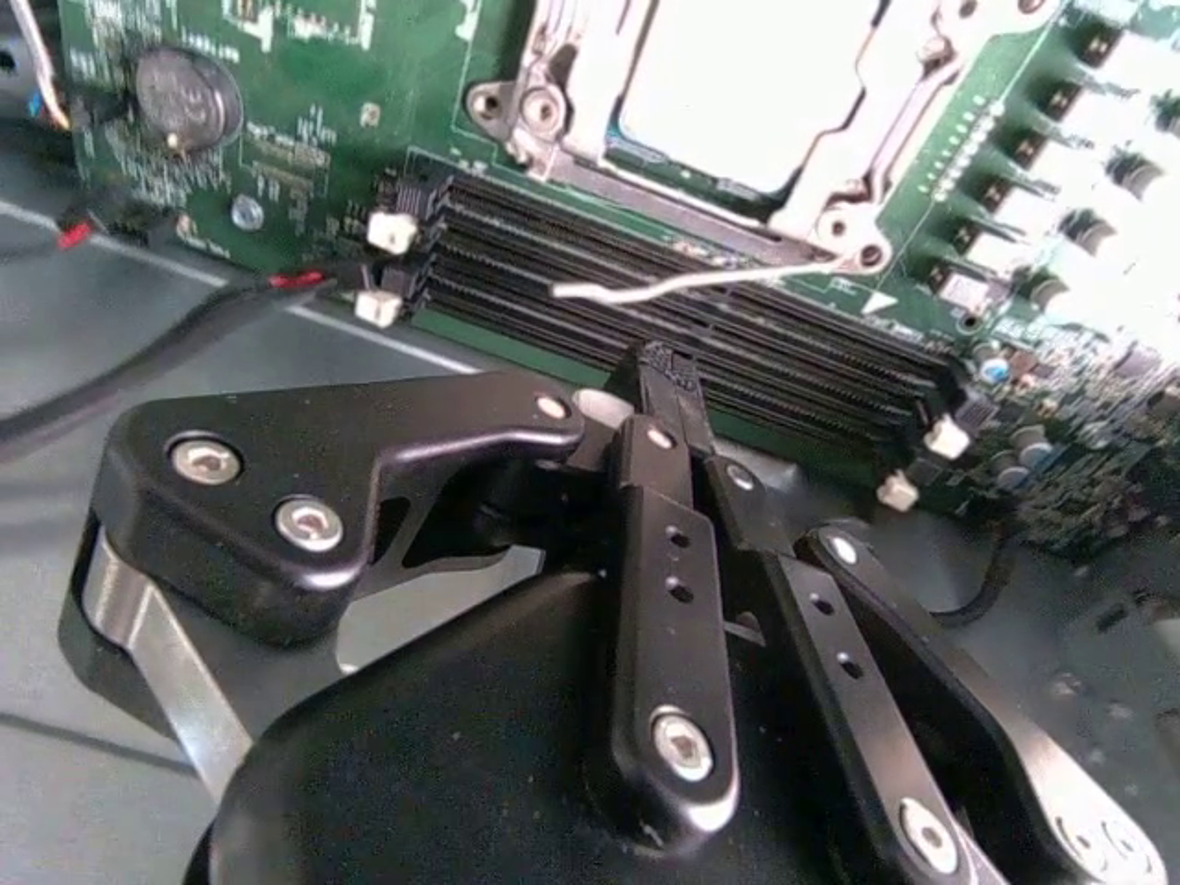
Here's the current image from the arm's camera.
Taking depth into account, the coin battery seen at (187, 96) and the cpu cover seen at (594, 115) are 9 cm apart.
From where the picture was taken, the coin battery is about 16 cm away.
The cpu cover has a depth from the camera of 15 cm.
